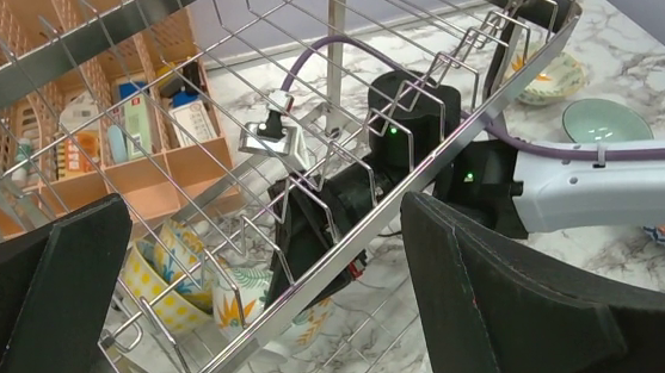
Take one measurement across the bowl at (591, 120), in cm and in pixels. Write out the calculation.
True size ≈ 10.6 cm
Edges: (562, 122), (642, 119)
Size in the image = √((642 - 562)² + (122 - 119)²) = 80 px
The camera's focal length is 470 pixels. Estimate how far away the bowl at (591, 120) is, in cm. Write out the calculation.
Distance from the camera = focal length · true size / size in the image = 470 · 10.6 / 80 = 62.3 cm
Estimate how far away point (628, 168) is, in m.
0.33
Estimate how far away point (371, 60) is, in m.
0.83
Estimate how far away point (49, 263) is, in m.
0.10
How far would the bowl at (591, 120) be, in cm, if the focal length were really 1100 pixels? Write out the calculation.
Distance from the camera = focal length · true size / size in the image = 1100 · 10.6 / 80 = 145.8 cm
